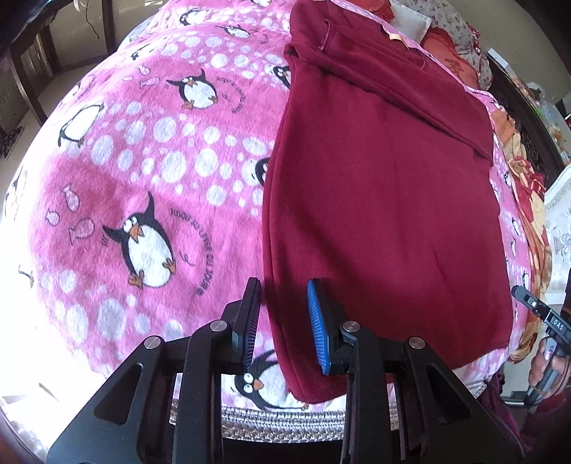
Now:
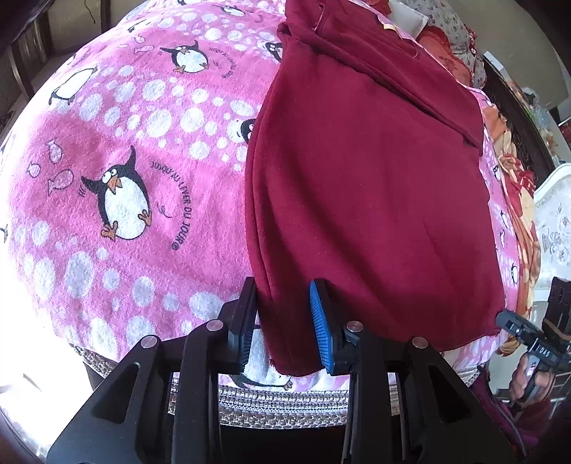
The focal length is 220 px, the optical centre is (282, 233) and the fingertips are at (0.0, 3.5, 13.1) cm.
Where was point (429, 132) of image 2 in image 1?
[440, 150]
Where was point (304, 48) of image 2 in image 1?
[313, 71]
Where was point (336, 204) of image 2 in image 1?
[350, 243]
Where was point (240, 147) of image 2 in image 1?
[256, 190]
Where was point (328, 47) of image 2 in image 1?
[336, 68]
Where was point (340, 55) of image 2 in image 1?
[349, 75]
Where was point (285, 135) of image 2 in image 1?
[299, 168]
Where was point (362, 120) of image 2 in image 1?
[373, 148]
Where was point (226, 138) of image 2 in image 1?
[241, 181]
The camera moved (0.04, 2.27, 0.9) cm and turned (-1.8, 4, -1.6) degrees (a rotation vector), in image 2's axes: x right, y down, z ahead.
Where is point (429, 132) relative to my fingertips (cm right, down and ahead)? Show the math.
Match in image 1: (440, 150)
Lens distortion: too large to triangulate
Estimated depth: about 21.0 cm
Right of the camera: about 18.5 cm
Down from the camera: about -12.8 cm
Offset = (right, down, depth) - fingertips = (18.5, -12.8, 21.0) - (0.0, 3.5, 13.1) = (18.5, -16.3, 7.9) cm
Between the fingers? no
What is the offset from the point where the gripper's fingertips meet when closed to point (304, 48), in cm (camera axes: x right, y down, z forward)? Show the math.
Match in image 1: (313, 71)
Lens distortion: too large to triangulate
Estimated depth: about 18.3 cm
Right of the camera: about 2.6 cm
Down from the camera: about -21.1 cm
Offset = (right, down, depth) - fingertips = (2.6, -21.1, 18.3) - (0.0, 3.5, 13.1) = (2.6, -24.6, 5.2) cm
Between the fingers? no
